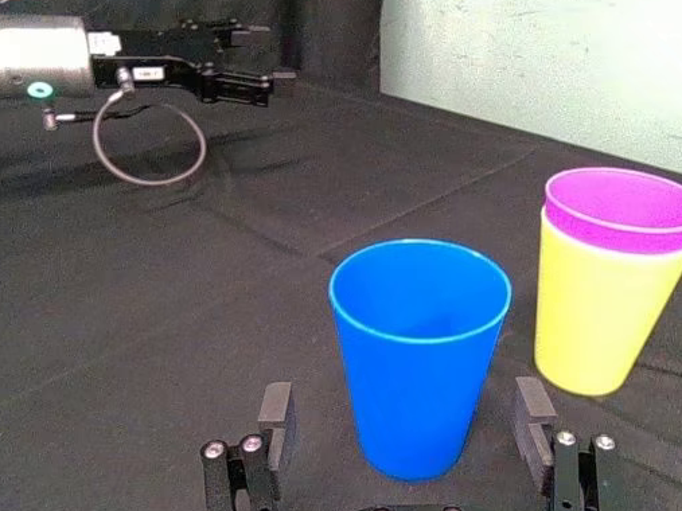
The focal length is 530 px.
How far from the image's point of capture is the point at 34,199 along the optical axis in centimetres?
45.0

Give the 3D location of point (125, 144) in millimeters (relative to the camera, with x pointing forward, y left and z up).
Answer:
(562, 222, 115)

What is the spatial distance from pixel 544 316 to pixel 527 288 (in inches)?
3.32

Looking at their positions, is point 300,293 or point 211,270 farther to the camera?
point 211,270

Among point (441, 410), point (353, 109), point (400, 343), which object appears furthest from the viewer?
point (353, 109)

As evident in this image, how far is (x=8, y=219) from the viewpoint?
422 mm

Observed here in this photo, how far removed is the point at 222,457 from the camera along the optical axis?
15.3 centimetres

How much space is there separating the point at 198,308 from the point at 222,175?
0.204 meters

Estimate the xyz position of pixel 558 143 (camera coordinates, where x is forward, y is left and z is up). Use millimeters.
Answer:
(536, -225, 116)

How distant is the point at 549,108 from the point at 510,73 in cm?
9.1

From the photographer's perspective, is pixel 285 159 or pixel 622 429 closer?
pixel 622 429

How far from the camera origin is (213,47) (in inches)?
16.84

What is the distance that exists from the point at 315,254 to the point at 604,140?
60.5cm

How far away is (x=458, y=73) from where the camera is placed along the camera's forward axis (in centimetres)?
94.2

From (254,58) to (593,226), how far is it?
81.8 cm

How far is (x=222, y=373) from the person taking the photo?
266 millimetres

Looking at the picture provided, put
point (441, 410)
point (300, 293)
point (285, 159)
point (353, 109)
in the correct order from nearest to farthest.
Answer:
point (441, 410) < point (300, 293) < point (285, 159) < point (353, 109)

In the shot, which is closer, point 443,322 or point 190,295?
point 443,322

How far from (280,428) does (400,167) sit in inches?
14.44

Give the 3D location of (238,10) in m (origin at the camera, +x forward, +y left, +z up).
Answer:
(0.857, 0.162, 0.390)

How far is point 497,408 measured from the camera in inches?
9.42

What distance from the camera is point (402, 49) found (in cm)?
102.4

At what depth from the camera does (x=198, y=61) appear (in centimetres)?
41.1
